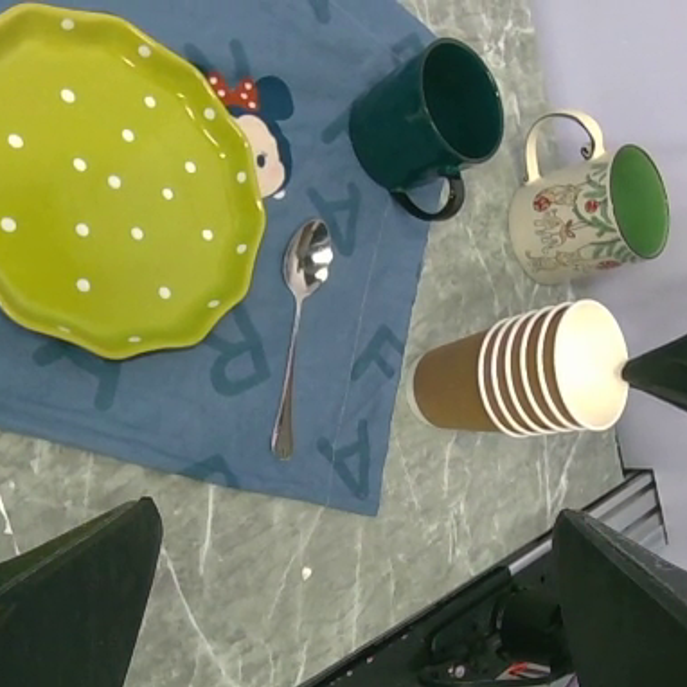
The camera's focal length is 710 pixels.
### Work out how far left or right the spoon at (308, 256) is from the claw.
left by 4.9 cm

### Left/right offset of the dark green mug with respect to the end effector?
right by 3.4 cm

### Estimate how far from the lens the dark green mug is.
48.4 cm

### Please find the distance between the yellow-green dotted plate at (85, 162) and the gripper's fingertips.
34.8 cm

